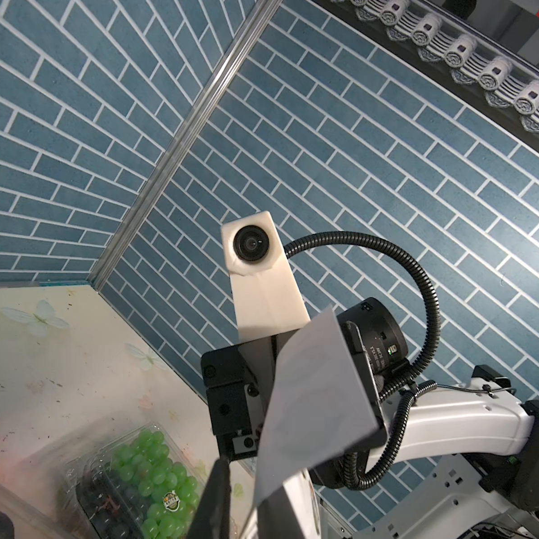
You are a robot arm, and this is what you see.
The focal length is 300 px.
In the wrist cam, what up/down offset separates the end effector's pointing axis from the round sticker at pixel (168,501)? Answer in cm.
Go 28.0 cm down.
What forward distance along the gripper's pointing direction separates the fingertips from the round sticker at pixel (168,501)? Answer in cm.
Estimated 14.8 cm.
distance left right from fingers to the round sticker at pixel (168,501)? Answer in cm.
Probably 8.7 cm left.
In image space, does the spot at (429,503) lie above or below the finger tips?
In the photo, the spot at (429,503) is below the finger tips.
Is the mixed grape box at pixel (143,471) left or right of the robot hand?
left
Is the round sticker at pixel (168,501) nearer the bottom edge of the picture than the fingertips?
Yes.
